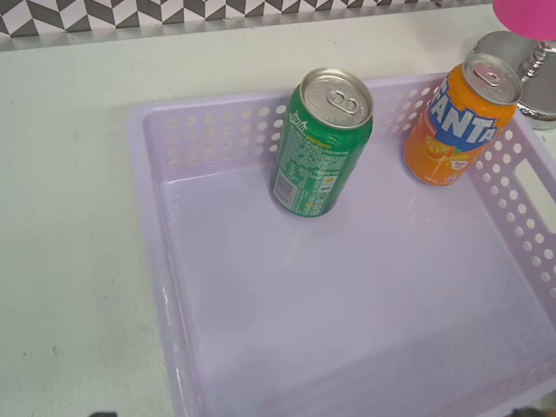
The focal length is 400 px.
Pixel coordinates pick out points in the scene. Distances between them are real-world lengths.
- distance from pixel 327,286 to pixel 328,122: 0.136 metres
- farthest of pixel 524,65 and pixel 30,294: pixel 524,65
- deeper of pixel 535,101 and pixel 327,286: pixel 535,101
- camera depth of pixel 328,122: 0.278 metres
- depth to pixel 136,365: 0.293 metres
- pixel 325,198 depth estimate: 0.347 metres
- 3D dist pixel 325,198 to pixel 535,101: 0.337 metres
